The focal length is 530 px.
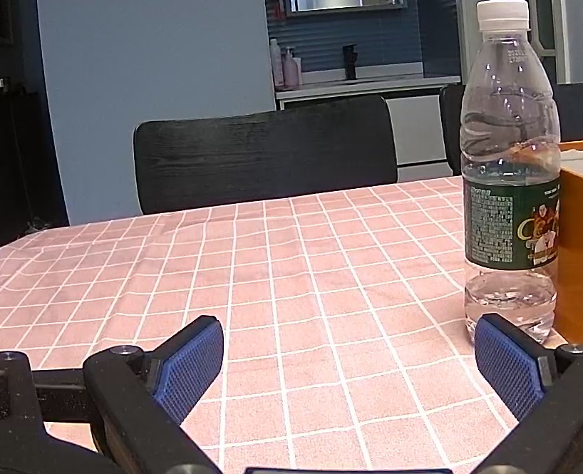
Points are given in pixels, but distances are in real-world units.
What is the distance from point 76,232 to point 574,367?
2.495 ft

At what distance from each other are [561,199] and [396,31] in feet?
8.14

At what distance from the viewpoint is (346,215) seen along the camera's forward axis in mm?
665

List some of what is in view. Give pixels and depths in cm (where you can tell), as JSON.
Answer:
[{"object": "pink checked worktop", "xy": [218, 271], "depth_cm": 54.0}, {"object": "water bottle", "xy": [508, 178]}]

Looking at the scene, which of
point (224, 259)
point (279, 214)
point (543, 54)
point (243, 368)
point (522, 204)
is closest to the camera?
point (522, 204)

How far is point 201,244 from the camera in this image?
62.5 cm

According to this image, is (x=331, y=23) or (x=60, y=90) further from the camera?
(x=331, y=23)

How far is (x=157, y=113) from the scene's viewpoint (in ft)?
6.59

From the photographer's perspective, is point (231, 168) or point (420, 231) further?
point (231, 168)

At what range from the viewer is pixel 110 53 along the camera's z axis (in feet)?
6.31

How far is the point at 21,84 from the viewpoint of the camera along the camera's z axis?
3.57 metres

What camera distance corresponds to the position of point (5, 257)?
0.66 metres

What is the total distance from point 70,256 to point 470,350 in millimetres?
507

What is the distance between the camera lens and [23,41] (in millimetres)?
3789

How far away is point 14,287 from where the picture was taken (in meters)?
0.56

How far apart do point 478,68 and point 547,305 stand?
6.26 inches

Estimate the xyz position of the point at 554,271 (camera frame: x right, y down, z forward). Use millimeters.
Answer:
(168, 25, 316)

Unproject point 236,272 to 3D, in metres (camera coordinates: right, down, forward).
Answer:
(-0.055, 0.036, 0.533)
